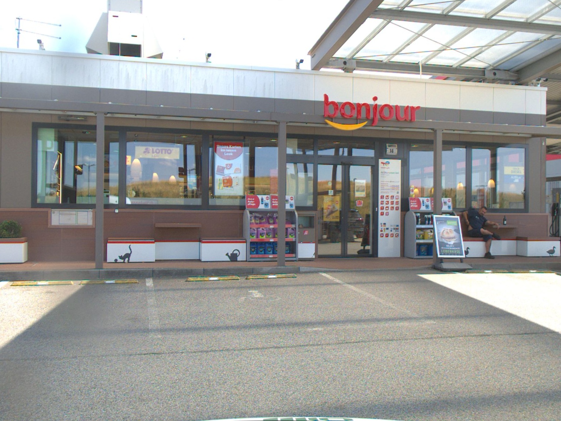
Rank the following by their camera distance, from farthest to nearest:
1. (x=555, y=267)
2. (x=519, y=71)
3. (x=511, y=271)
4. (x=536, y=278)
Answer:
(x=519, y=71) → (x=555, y=267) → (x=511, y=271) → (x=536, y=278)

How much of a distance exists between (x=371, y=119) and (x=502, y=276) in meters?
4.13

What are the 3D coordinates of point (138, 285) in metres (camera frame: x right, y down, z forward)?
(-2.53, 1.27, 10.12)

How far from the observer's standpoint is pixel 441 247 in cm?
1243

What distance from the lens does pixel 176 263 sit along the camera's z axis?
12136mm

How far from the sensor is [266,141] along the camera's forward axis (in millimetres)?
16241

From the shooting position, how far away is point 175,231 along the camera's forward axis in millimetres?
12810

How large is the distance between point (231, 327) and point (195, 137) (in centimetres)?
922

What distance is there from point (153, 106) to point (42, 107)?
8.85 feet

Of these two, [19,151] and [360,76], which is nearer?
[19,151]

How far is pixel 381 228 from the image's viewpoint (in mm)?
14229

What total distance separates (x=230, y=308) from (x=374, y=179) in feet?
23.9

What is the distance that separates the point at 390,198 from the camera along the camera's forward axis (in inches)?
562

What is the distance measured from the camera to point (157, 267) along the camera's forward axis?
37.7ft

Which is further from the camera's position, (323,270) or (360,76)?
(360,76)

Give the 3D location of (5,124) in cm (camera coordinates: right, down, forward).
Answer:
(-581, -172, 1190)

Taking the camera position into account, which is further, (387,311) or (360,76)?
(360,76)

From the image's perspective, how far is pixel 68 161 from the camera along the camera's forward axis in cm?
1644

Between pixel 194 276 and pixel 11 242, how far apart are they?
155 inches

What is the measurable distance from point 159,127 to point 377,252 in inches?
236

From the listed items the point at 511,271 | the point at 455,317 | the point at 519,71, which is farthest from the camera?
the point at 519,71

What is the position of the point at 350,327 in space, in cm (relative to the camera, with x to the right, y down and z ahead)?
(86, 137, 699)

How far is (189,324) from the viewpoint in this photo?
23.1 ft
